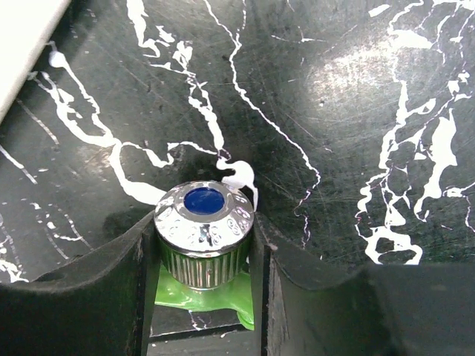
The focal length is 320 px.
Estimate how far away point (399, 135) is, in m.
0.13
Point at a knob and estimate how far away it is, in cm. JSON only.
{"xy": [202, 211], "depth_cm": 12.3}
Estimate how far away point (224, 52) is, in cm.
12.3
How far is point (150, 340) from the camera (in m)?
0.23
